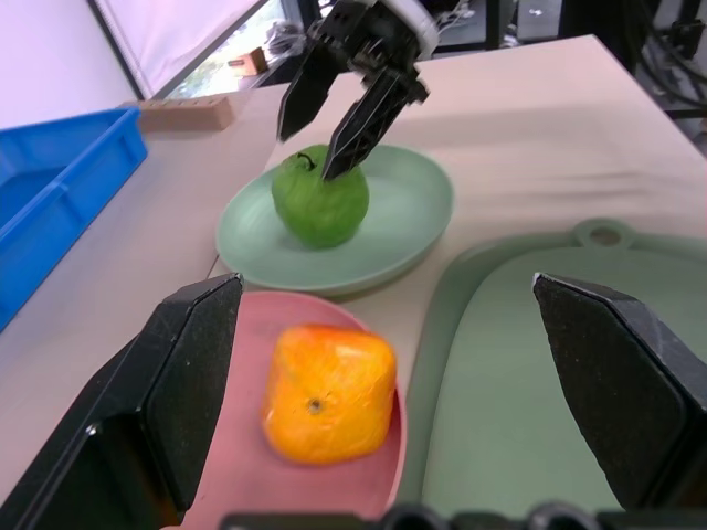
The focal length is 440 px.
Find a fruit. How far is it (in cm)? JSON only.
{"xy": [326, 393], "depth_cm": 18.8}
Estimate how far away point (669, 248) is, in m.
0.277
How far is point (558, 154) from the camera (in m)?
0.387
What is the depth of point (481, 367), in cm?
23.8
